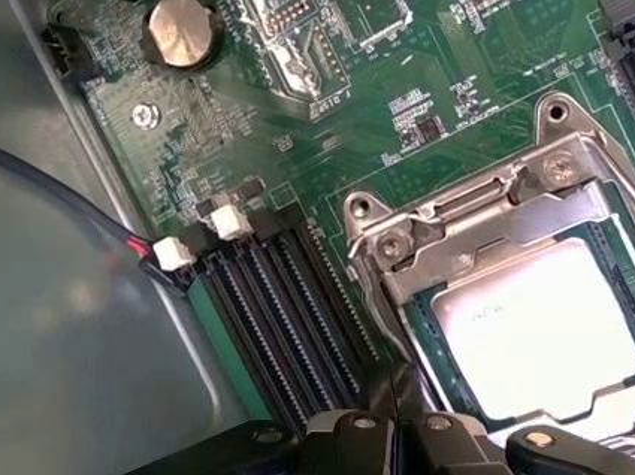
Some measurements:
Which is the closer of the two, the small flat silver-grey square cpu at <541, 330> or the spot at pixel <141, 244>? The small flat silver-grey square cpu at <541, 330>.
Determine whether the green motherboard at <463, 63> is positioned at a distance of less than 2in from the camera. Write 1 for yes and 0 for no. 0
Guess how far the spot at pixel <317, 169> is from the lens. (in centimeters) 16.4cm.
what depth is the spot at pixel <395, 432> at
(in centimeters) 11.4cm.
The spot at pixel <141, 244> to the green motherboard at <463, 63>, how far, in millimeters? 102mm.
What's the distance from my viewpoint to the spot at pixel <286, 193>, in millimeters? 168mm.
